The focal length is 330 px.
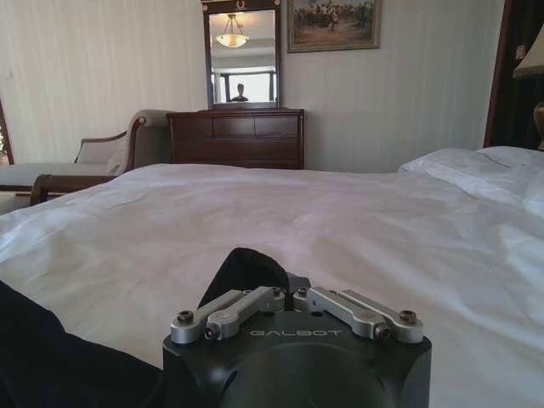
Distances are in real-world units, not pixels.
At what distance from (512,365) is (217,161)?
8.874 feet

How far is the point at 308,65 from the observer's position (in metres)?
3.01

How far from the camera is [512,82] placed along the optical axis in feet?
8.62

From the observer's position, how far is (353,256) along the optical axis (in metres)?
0.44

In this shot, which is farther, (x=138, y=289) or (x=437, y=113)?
(x=437, y=113)

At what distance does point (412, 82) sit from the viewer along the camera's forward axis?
290.9 cm

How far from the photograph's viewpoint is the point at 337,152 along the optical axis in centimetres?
316.0

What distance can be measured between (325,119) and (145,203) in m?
2.62

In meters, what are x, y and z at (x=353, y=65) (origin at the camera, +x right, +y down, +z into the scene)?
(0.758, -1.246, 2.952)

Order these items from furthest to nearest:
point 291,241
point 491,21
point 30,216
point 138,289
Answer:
point 491,21
point 30,216
point 291,241
point 138,289

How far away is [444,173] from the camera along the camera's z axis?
3.355ft

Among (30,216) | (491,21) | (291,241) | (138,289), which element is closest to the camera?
(138,289)

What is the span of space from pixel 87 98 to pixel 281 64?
6.662 ft

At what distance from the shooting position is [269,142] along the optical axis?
274.7 cm

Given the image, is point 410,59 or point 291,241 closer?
point 291,241

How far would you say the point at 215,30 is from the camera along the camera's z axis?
9.856 ft

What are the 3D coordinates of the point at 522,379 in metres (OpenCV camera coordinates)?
(0.198, 0.135, 0.257)

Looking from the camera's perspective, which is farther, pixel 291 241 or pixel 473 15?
pixel 473 15

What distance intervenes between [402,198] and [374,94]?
8.339ft

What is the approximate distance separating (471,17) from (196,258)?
331.0 cm

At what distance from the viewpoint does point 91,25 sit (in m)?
3.21

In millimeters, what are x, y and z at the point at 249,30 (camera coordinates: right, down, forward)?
(-165, -1572, 2965)

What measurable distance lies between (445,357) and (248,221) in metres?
0.40
